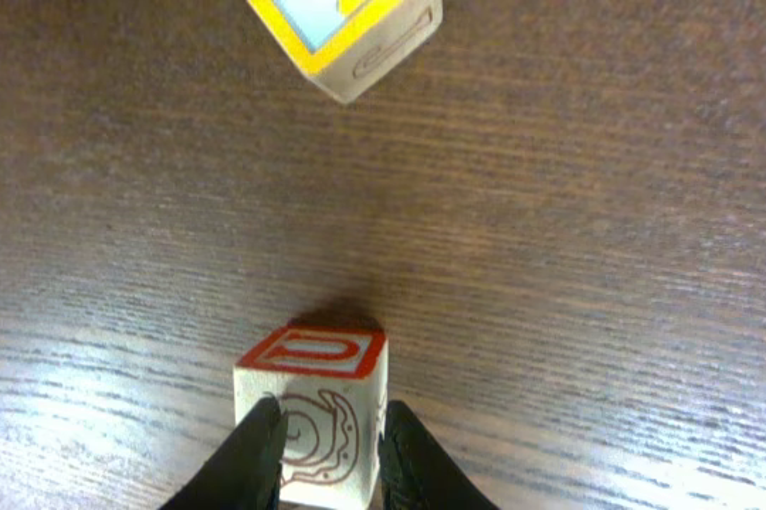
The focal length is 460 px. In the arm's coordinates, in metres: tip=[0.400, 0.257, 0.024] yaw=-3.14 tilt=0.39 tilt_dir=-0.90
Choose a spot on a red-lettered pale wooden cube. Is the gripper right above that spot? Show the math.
Red-lettered pale wooden cube: pixel (315, 367)
Where the gripper would land: (328, 422)
Error right in the picture ≈ -0.004 m
Error up in the picture ≈ 0.010 m
Picture right, in the arm's axes = (cos(yaw), sin(yaw)) = (cos(-3.14), sin(-3.14)) = (-1.000, -0.002)
Picture up, in the arm's axes = (-sin(yaw), cos(yaw)) = (0.002, -1.000)
Move = error right · picture right + error up · picture up = -0.004 · (-1.000, -0.002) + 0.010 · (0.002, -1.000) = (0.004, -0.010) m
Goal = tip + move = (0.400, 0.257) + (0.004, -0.010) = (0.404, 0.247) m
Distance to move = √(0.004² + (-0.010)²) = 0.011 m
Lined up (within 0.02 m)? 0.011 < 0.02, so yes
